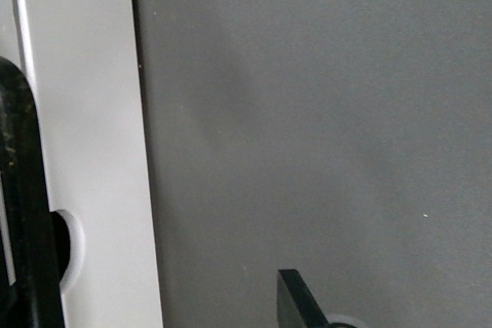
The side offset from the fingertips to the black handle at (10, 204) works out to 4.5 cm left.
